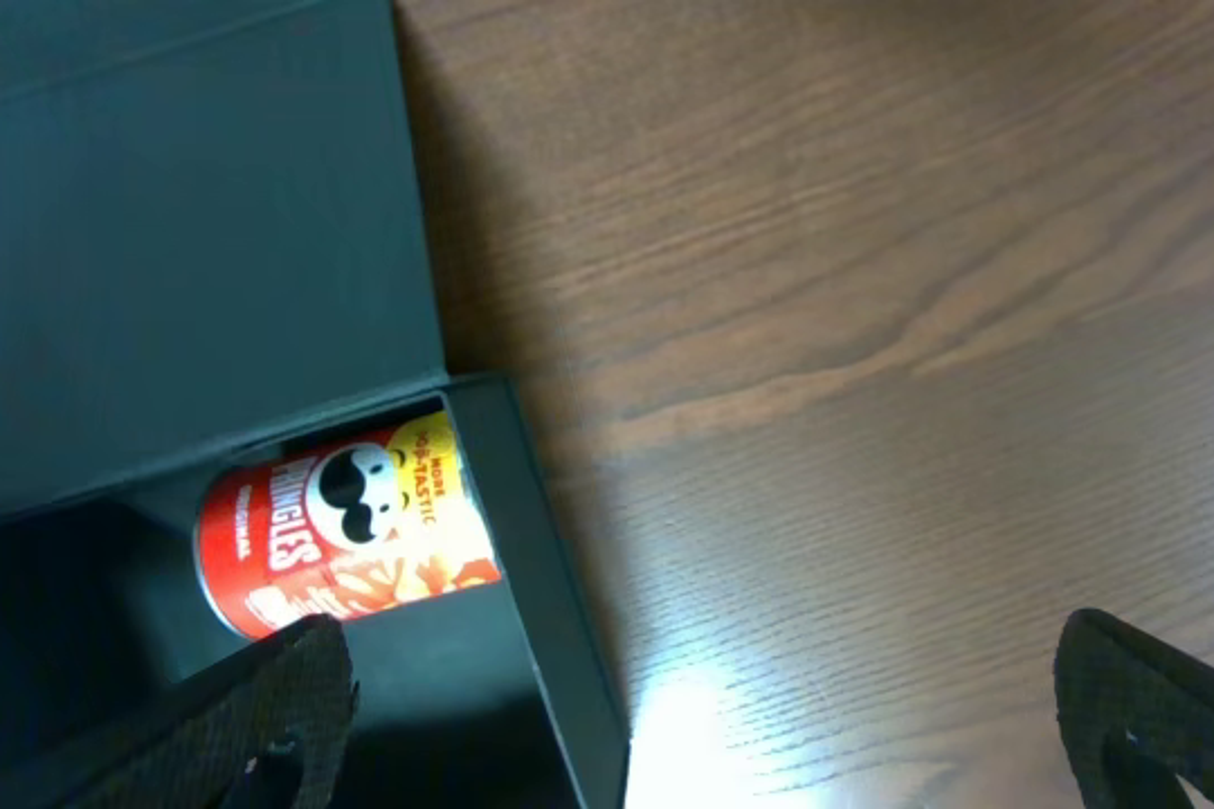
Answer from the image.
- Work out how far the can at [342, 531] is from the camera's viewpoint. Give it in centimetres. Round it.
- Looks like 25 centimetres.
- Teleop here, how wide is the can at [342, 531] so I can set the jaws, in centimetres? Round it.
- 6 centimetres
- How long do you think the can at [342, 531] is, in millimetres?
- 98 millimetres end to end.
